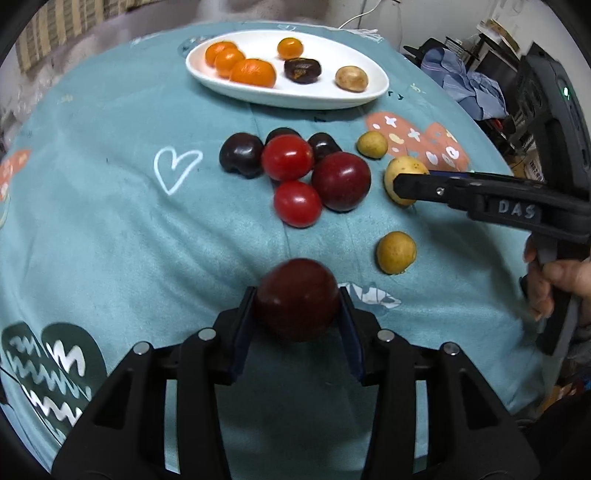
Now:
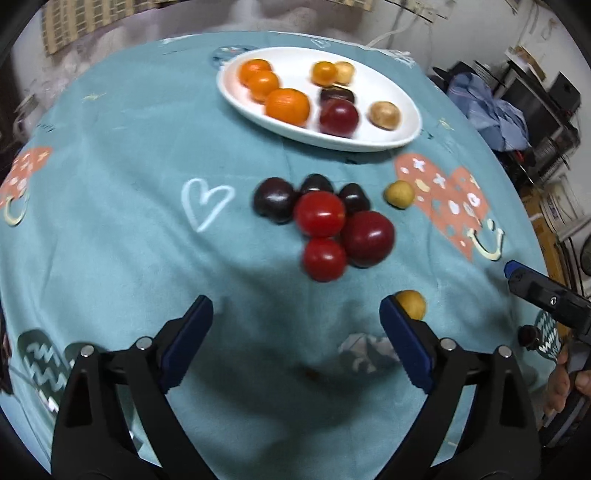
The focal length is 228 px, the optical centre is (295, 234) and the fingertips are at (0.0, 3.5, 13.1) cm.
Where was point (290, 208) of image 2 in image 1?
[257, 158]
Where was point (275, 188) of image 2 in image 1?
[242, 142]
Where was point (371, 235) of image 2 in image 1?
[343, 174]
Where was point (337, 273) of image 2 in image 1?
[312, 217]
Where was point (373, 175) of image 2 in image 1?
[344, 131]
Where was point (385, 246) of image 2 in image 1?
[360, 185]
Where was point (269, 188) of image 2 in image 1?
[236, 142]
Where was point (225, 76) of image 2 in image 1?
[193, 58]
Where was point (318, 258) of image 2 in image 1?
[289, 201]
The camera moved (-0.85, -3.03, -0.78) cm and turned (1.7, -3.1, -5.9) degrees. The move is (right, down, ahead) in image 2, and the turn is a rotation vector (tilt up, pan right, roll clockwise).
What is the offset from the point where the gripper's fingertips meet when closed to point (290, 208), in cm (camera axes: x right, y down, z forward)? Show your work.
Match in image 1: (257, 158)
Lens distortion: too large to triangulate
Estimated depth ≈ 15.4 cm
Right of the camera = (x − centre x) × depth ÷ focal length = (290 − 295) × 15.4 ÷ 228 = -0.3 cm
Down from the camera = (y − centre y) × depth ÷ focal length = (208 − 234) × 15.4 ÷ 228 = -1.8 cm
From the fingertips = (right, down, depth) − fingertips = (-0.3, -1.8, 15.4) − (0.0, 3.5, 13.1) = (-0.3, -5.3, 2.3) cm
Would closing now pinch that exact spot? no
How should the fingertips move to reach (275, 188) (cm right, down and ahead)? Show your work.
Match in image 1: (242, 142)
Lens distortion: too large to triangulate
Estimated depth ≈ 15.3 cm
Right of the camera = (x − centre x) × depth ÷ focal length = (275 − 295) × 15.3 ÷ 228 = -1.3 cm
Down from the camera = (y − centre y) × depth ÷ focal length = (188 − 234) × 15.3 ÷ 228 = -3.1 cm
From the fingertips = (right, down, depth) − fingertips = (-1.3, -3.1, 15.3) − (0.0, 3.5, 13.1) = (-1.3, -6.6, 2.2) cm
Would closing now pinch that exact spot? no
